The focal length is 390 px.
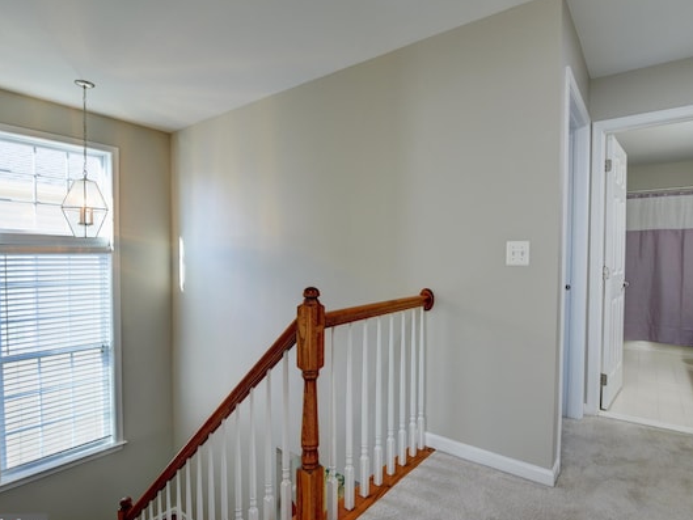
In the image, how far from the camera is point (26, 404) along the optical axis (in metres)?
3.37

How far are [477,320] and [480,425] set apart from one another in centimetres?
55

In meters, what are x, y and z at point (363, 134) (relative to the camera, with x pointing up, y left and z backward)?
(0.82, -0.12, -2.55)

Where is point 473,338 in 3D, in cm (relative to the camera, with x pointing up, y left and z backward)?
(-42, -68, -202)

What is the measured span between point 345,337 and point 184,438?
2.51 meters

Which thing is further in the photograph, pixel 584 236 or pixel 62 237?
pixel 62 237

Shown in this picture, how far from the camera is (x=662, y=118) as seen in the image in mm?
2329

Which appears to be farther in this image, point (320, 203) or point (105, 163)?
point (105, 163)

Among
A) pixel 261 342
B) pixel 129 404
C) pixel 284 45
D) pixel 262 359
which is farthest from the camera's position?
pixel 129 404

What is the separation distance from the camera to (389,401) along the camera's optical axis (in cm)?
194

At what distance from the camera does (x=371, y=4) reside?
198 centimetres

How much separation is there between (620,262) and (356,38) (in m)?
2.51

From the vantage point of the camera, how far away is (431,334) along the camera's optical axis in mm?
2173

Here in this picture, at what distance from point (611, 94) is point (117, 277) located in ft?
14.2

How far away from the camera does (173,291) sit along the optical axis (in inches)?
165

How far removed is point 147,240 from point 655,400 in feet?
15.3

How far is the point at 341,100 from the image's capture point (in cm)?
269

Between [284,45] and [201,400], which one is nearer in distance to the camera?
[284,45]

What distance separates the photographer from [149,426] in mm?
4028

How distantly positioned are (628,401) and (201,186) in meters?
4.07

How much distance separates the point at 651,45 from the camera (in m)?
2.14

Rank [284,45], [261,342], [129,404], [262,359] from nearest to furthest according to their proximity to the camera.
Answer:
[262,359], [284,45], [261,342], [129,404]

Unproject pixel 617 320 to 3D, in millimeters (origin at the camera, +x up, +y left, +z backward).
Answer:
(-469, -2118, -2884)
